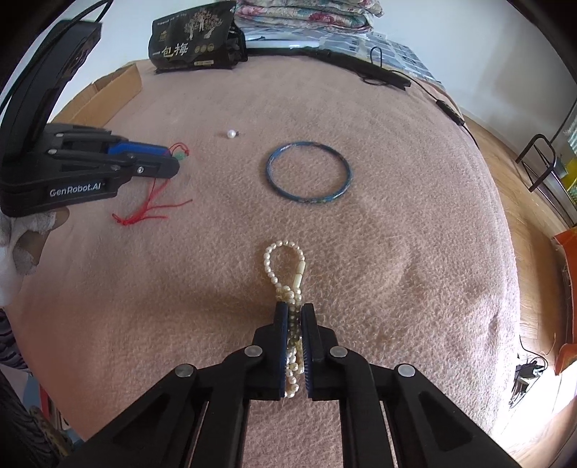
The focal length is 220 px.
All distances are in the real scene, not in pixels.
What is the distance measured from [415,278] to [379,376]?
0.096 metres

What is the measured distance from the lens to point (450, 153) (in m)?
0.211

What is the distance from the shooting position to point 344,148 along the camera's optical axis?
0.190m

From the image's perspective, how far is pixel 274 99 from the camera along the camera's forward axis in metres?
0.229

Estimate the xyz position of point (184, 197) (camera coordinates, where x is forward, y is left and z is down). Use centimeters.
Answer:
(16.0, 8.4, -4.2)

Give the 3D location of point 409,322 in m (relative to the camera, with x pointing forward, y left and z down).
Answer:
(0.125, -0.078, 0.048)

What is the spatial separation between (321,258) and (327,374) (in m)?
0.083

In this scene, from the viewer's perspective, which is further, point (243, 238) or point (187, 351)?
point (243, 238)

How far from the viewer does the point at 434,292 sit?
134 mm

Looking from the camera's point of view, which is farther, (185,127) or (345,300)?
(185,127)

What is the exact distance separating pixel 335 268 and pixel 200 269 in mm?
88

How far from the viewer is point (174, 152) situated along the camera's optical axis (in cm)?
18.2

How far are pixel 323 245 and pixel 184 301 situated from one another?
98 mm

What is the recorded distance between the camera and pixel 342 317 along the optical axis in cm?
12.7

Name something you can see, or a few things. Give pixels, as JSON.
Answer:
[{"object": "pearl strand", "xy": [285, 266]}]

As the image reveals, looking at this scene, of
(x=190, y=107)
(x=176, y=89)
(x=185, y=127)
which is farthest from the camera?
(x=176, y=89)

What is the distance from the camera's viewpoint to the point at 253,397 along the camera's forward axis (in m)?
0.065

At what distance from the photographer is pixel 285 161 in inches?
7.01
